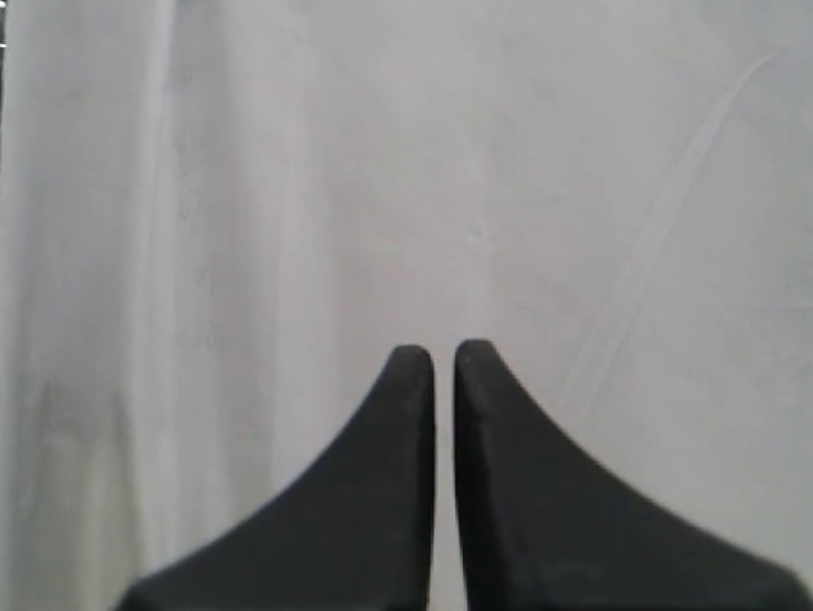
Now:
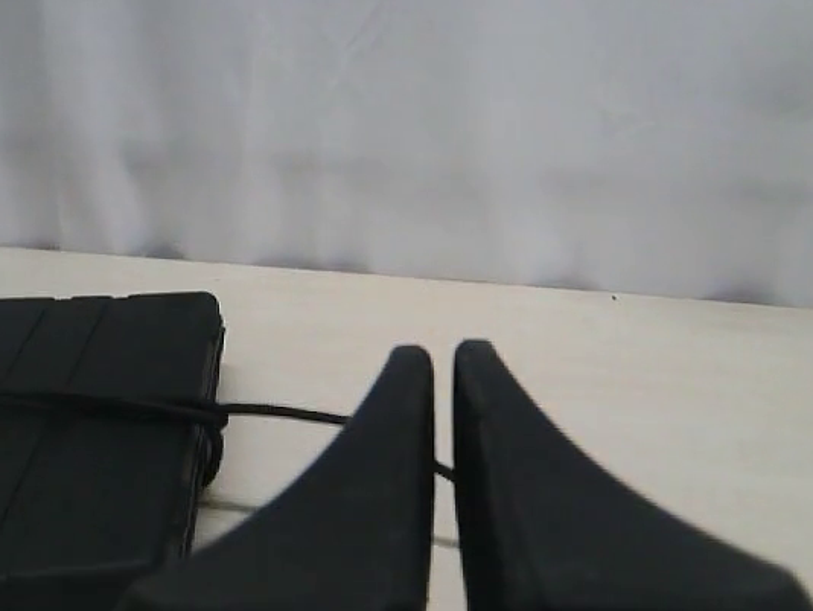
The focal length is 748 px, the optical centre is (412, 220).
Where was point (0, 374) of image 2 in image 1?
out of view
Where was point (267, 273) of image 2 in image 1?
out of view
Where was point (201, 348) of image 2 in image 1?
out of view
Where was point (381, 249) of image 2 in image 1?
out of view
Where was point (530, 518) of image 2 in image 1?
on the gripper
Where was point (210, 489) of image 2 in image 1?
out of view
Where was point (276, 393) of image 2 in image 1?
out of view
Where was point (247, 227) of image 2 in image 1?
out of view
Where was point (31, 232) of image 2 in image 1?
out of view
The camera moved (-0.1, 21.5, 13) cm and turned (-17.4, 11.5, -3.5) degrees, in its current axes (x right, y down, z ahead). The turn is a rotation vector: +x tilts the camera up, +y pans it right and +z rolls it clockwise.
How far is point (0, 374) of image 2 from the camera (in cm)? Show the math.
Match in image 1: out of view, so can't triangulate
Depth ~ 42.7 cm
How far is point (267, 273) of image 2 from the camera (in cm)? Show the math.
Match in image 1: out of view, so can't triangulate
Depth ~ 74.7 cm
